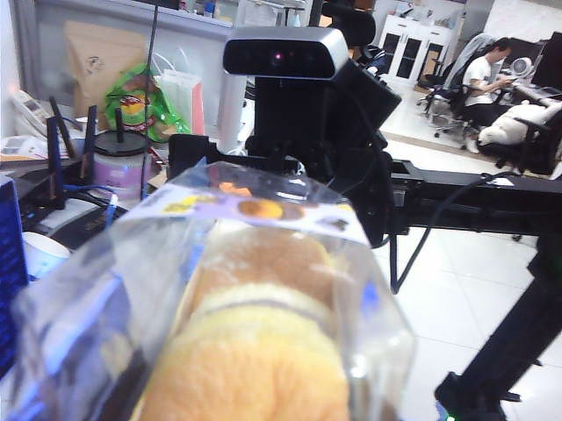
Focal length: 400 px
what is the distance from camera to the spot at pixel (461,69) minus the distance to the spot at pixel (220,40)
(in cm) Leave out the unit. 354.0
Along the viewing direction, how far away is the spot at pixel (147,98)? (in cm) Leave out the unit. 99.6
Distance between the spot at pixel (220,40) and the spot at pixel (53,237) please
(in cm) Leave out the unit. 69.4
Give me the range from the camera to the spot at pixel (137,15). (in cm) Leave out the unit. 107.5
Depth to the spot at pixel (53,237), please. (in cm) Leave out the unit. 70.1
